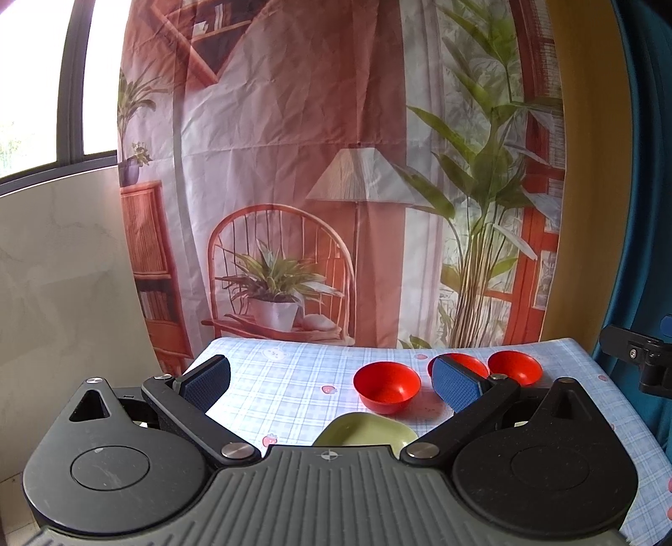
Between the checked tablecloth at pixel (294, 378) and the green plate at pixel (364, 431), the distance is 20.7cm.
Between the spot at (127, 150) and the printed backdrop at pixel (336, 168), the distance is 68.5cm.
Between the marble wall at pixel (63, 273) and the spot at (501, 200), the distance is 136.6cm.
Between the spot at (487, 264) and the spot at (249, 490), the distance is 76.8cm.
